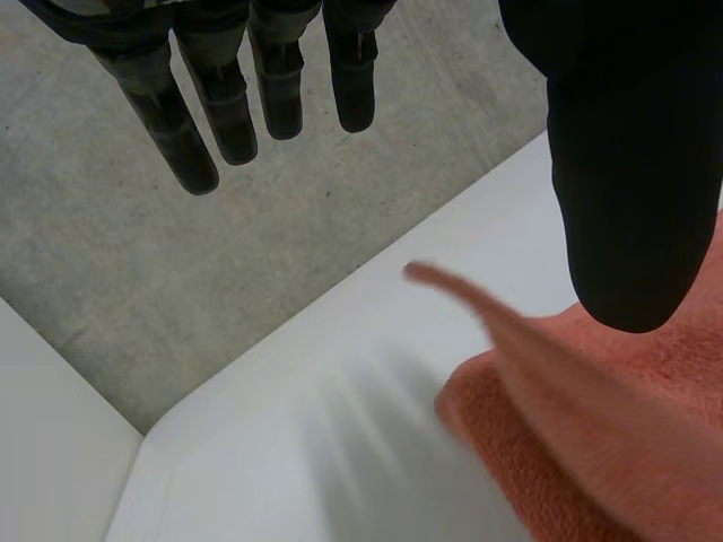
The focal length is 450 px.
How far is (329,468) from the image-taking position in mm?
272

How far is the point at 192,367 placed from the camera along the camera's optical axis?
548 mm

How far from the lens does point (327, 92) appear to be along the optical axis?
1.746 ft

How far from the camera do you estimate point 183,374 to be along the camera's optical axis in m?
0.547

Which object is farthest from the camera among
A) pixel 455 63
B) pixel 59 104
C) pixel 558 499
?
pixel 455 63

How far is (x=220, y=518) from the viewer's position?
293mm

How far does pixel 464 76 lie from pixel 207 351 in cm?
48.2

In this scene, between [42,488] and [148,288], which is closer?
[42,488]

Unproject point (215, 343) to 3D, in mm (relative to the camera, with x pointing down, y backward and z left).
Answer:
(86, -550, 183)

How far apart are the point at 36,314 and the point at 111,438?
6.46 inches

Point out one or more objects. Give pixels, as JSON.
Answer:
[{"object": "towel", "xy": [588, 452]}]

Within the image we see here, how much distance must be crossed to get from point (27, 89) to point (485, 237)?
0.488 m

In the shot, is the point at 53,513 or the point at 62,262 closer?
the point at 53,513

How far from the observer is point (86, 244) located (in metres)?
0.493

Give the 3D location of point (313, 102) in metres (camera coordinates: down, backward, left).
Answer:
(-0.207, -0.530, 0.059)

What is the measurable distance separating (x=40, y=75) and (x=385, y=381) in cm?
46.9

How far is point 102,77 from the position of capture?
467mm

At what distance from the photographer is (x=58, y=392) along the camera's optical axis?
0.446 metres
